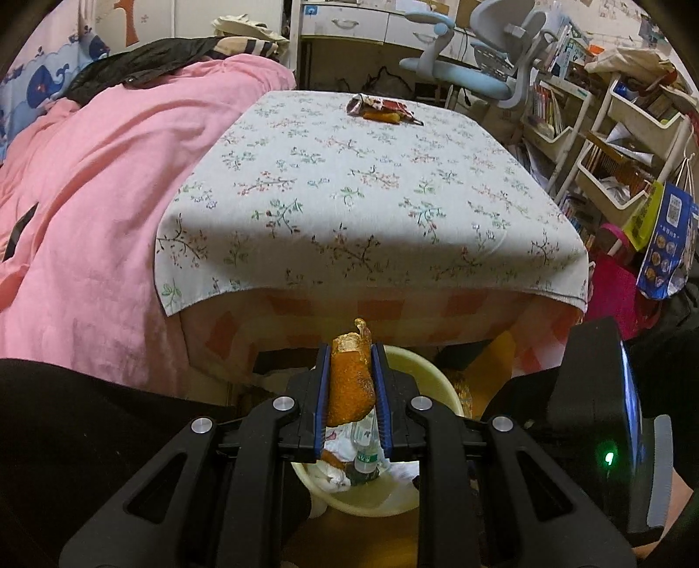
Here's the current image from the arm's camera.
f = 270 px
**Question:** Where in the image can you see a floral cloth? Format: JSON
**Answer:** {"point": [358, 192]}

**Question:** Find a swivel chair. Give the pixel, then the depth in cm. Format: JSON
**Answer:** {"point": [480, 74], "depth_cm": 60.3}

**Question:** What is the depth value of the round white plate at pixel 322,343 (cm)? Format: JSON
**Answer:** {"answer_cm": null}

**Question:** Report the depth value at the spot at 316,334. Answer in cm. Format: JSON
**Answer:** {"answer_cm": 40.4}

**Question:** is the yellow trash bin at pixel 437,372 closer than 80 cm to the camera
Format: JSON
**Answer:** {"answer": true}

